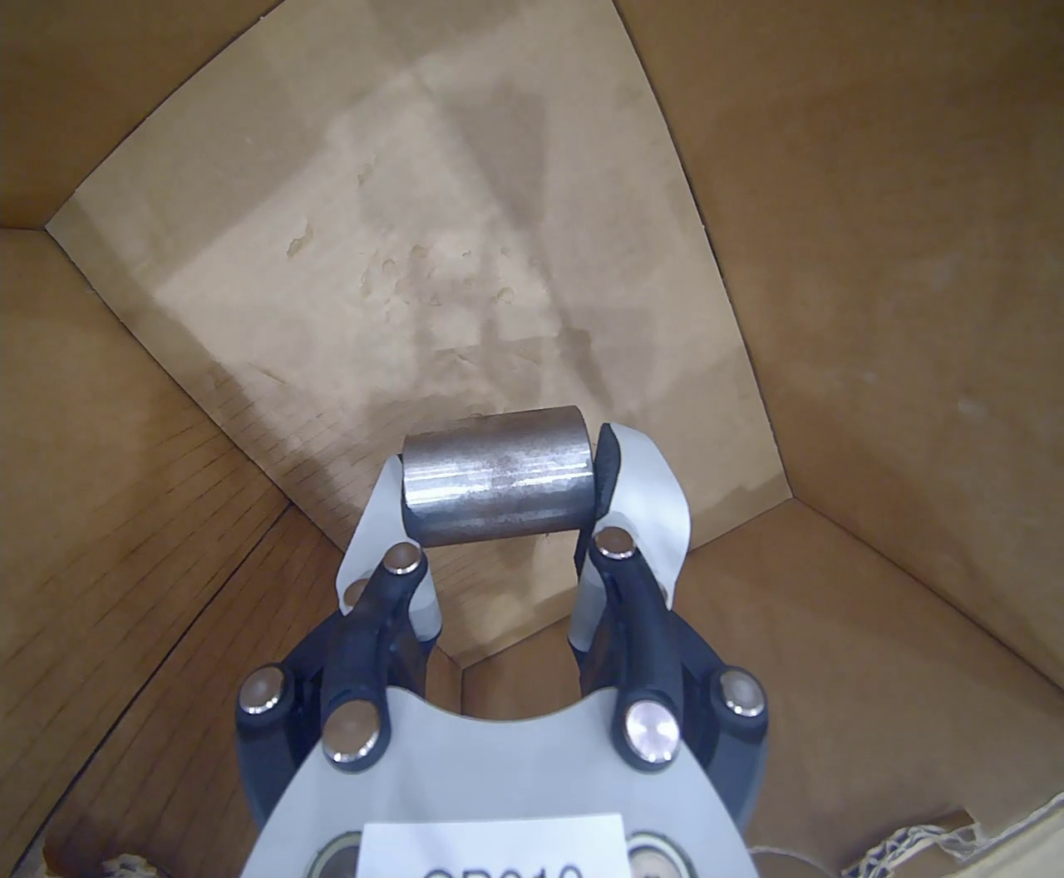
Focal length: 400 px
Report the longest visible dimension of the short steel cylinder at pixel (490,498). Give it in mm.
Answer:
49mm.
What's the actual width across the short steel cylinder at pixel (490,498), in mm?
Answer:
33mm.
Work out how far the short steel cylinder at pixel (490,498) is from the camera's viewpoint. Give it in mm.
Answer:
103mm.
